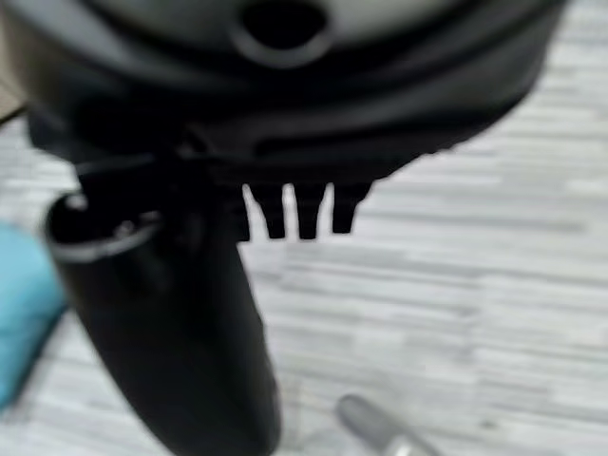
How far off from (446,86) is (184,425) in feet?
0.282

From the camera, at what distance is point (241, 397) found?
69 mm

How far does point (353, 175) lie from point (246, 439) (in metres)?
0.071

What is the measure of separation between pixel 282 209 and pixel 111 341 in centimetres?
9.5

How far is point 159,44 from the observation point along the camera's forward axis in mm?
41

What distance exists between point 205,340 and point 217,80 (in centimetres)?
4.8

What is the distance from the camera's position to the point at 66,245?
51 millimetres

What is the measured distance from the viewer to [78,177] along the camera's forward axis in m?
0.056

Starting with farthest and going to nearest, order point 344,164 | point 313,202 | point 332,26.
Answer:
point 313,202 > point 344,164 > point 332,26

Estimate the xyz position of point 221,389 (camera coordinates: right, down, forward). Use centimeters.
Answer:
(-1.8, 3.4, 6.5)

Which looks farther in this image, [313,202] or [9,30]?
[313,202]

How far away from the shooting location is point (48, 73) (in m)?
0.043

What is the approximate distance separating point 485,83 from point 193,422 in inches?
3.55

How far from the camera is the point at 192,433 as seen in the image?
66 mm

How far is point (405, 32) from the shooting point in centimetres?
4.2

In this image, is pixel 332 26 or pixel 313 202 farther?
pixel 313 202

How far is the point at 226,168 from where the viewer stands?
6.1 centimetres

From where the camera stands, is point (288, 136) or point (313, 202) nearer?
point (288, 136)

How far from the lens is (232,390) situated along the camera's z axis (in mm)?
66

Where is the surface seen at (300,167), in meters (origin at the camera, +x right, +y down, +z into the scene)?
(-0.001, -0.015, 0.062)

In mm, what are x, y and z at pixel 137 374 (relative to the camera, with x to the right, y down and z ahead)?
(-33, 27, 56)

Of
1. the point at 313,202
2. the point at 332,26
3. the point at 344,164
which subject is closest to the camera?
the point at 332,26
